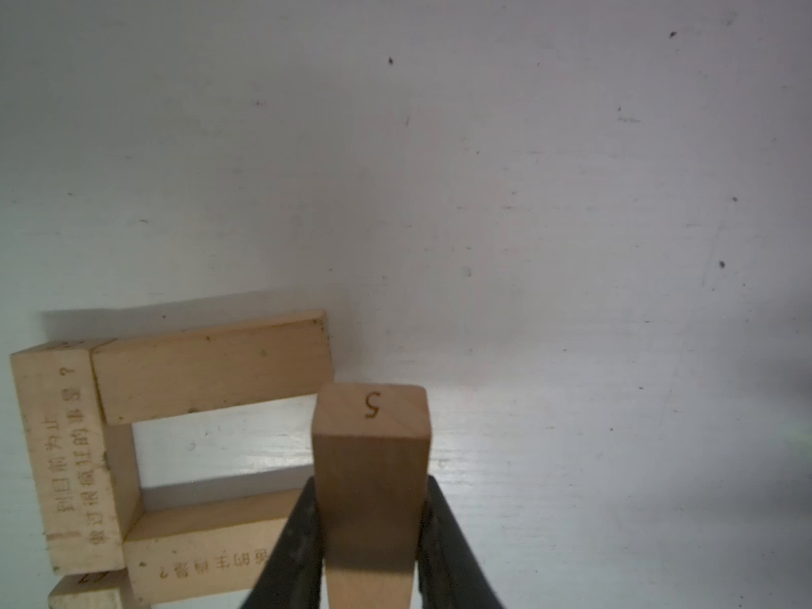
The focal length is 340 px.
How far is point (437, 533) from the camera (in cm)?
7.2
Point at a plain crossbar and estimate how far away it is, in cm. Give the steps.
Location: (212, 364)
Edge pixels: (98, 386), (330, 348)
Size in pixels = √((330 − 98)² + (386 − 348)²) = 235 px
Physical size ≈ 7.6 cm
Depth = focal length × physical size ÷ size in pixels = 340 × 7.6 ÷ 235 = 11.0 cm
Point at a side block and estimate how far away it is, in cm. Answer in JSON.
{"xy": [64, 453], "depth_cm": 11.2}
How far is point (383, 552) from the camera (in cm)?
8.3
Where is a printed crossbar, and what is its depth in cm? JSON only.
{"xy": [206, 548], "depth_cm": 12.1}
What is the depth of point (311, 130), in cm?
11.7
